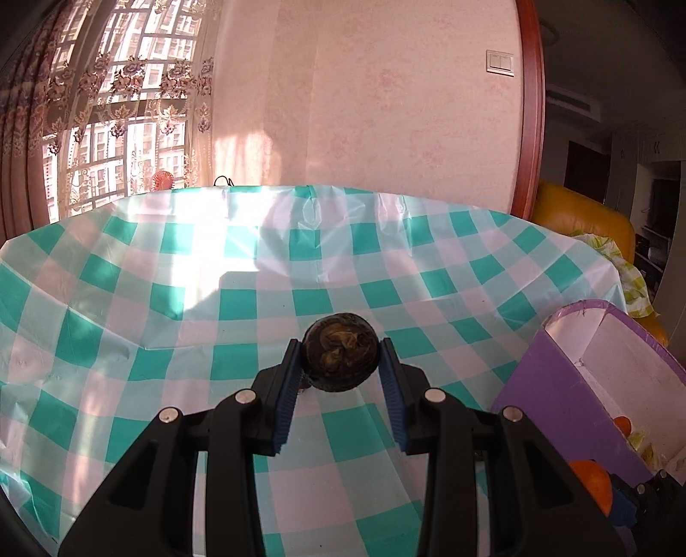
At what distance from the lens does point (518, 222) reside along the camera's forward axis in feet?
1.536

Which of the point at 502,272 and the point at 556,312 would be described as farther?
the point at 502,272

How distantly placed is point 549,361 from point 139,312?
0.455 metres

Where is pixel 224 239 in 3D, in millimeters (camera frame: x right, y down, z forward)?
(-196, -70, 406)

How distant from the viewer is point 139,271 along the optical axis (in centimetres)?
31.4

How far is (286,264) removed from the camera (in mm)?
439

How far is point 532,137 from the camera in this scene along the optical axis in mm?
521

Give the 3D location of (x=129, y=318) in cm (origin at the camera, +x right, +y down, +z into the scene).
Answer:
(-27.3, 4.7, 25.7)

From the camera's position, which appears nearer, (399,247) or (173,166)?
(399,247)

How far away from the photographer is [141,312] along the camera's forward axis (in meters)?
0.277

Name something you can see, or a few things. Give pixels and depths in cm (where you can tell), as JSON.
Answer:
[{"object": "checked tablecloth", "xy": [239, 308], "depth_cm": 36.8}, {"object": "curtained window", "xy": [106, 128]}, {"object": "held orange", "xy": [594, 483]}, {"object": "box", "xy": [552, 386], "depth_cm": 15.2}]

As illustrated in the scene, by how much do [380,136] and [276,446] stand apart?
0.925m

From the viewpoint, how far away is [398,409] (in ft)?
0.258

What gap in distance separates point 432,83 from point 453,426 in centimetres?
91.2

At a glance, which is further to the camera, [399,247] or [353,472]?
[399,247]

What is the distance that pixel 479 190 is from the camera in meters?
0.689

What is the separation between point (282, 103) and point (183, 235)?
693 mm

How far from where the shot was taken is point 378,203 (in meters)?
0.481
